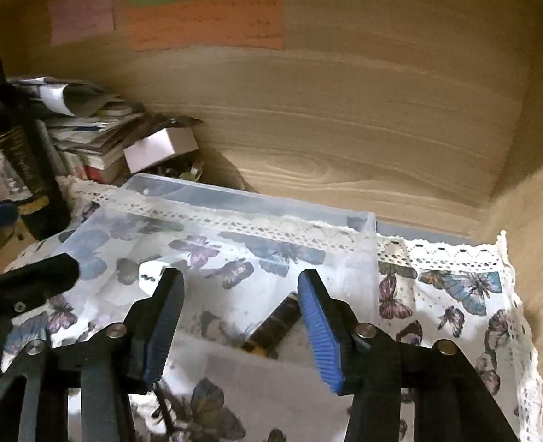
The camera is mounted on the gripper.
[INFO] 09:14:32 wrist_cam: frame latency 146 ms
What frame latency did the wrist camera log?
The wrist camera logged a frame latency of 146 ms.

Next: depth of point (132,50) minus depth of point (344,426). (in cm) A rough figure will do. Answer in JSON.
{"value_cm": 13}

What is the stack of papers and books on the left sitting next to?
The stack of papers and books is next to a dark bottle.

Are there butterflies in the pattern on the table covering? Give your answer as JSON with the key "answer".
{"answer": "yes"}

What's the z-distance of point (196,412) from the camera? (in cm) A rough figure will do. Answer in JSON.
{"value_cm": 18}

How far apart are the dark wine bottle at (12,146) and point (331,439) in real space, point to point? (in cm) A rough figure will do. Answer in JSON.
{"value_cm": 43}

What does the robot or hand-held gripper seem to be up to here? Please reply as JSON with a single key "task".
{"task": "reaching toward the small items inside a clear container, perhaps to pick one up or put one down"}

